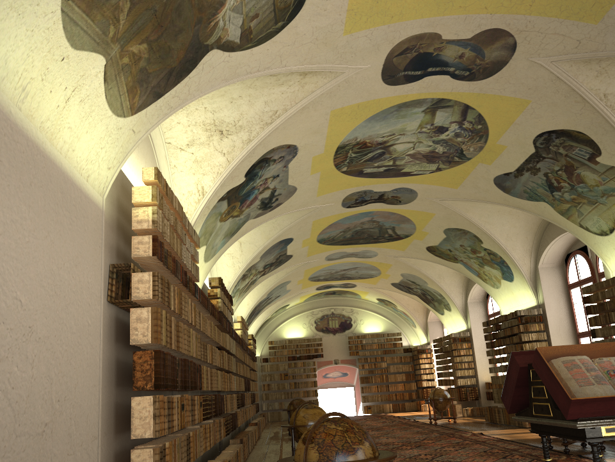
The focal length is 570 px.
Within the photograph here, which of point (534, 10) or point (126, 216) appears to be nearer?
point (126, 216)

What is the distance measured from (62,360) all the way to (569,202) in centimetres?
1349

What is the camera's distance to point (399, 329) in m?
36.7

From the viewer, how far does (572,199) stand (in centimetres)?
1484

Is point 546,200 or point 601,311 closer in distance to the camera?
point 601,311

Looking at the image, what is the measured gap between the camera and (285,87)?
34.1ft

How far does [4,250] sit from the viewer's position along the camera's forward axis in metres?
4.41

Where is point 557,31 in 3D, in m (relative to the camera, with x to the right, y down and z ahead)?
(4.28, -3.41, 9.85)

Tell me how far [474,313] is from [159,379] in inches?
888

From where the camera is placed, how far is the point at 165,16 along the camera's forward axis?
6424mm

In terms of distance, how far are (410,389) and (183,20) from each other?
1248 inches

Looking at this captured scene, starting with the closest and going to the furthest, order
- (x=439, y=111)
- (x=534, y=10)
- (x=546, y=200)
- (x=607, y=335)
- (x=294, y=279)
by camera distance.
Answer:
(x=534, y=10), (x=439, y=111), (x=607, y=335), (x=546, y=200), (x=294, y=279)

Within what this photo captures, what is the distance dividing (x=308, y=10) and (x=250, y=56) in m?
1.07

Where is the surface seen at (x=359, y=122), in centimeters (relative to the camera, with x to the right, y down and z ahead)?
(117, -241, 1274)

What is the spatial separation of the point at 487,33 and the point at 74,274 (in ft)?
26.1

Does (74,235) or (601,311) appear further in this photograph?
(601,311)

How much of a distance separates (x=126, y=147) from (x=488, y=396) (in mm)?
23048

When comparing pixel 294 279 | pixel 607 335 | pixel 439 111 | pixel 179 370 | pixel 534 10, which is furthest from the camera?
pixel 294 279

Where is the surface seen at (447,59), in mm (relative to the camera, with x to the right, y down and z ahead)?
(2626, -3213, 10742)

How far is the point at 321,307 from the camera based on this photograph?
1452 inches

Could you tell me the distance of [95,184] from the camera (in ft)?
22.2

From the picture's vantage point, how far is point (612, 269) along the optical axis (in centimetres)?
1523

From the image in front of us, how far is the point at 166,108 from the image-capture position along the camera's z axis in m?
7.78
